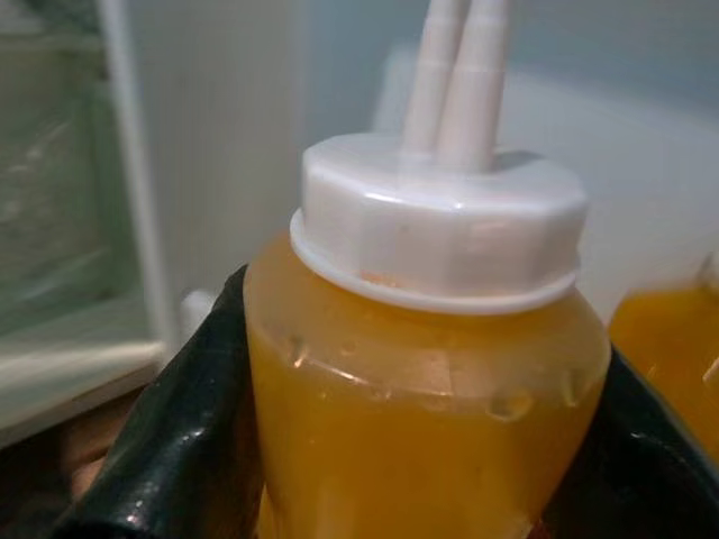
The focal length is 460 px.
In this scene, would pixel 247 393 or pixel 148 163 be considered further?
pixel 148 163

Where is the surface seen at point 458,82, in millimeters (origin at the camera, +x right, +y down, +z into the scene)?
(12, -23, 56)

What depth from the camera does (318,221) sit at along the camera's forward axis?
0.194 feet

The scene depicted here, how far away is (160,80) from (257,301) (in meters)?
0.123

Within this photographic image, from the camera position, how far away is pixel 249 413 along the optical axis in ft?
0.201

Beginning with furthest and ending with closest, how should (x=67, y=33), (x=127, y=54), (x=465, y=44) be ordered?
(x=67, y=33) → (x=127, y=54) → (x=465, y=44)

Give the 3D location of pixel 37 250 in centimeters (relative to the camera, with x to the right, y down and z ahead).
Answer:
(-25.7, -1.2, 36.1)

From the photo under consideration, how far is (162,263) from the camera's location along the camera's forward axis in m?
0.188

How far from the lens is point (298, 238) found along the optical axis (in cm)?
6.4

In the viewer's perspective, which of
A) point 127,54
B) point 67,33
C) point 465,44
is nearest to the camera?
point 465,44

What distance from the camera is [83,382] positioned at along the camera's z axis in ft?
1.113

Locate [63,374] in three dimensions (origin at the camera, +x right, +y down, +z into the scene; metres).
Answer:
(-0.215, 0.079, 0.328)

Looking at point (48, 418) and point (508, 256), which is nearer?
point (508, 256)

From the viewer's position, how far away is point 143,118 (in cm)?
15.4

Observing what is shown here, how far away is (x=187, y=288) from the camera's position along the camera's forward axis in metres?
0.201

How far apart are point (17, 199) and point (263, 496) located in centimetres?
36.4

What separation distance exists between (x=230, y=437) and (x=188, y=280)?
0.511ft

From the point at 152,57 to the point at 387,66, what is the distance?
92mm

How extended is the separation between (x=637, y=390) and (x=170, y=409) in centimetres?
6.2

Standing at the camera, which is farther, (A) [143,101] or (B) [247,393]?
(A) [143,101]

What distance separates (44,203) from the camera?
0.345 m

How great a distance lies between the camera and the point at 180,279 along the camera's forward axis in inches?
7.75

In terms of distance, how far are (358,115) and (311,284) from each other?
0.160 meters
